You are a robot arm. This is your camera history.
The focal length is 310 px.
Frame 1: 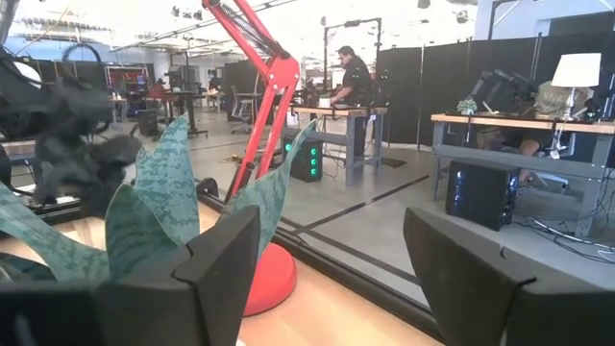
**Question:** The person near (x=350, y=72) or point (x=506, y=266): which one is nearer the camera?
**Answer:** point (x=506, y=266)

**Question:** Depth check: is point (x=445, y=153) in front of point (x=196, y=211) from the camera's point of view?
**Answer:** no

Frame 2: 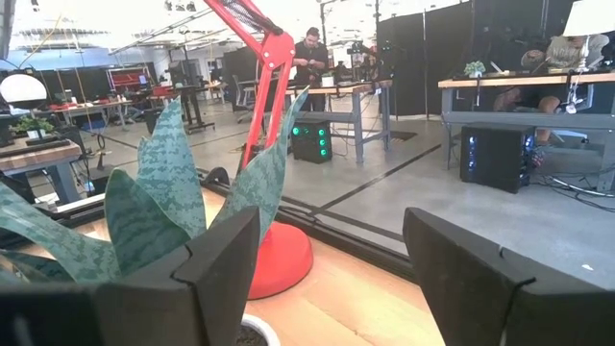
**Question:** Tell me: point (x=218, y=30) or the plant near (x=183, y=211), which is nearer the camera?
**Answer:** the plant near (x=183, y=211)

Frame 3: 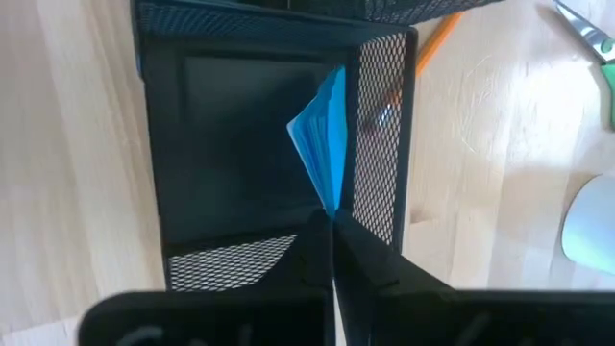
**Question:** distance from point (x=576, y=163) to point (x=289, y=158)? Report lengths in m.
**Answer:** 0.3 m

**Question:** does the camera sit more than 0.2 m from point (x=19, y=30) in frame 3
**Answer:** no

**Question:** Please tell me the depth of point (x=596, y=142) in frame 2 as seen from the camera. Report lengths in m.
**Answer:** 2.6 m

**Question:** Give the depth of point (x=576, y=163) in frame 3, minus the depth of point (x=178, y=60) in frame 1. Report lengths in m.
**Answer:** -4.3 m

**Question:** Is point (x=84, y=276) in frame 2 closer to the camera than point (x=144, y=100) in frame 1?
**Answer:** yes

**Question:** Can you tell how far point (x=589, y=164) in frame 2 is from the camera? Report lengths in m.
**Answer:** 2.5 m

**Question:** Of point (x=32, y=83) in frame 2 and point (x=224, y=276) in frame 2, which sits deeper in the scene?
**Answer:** point (x=32, y=83) in frame 2

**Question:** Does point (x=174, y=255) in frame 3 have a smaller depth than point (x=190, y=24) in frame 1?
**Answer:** yes

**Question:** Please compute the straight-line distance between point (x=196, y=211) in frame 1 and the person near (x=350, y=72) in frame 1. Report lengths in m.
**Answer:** 3.5 m

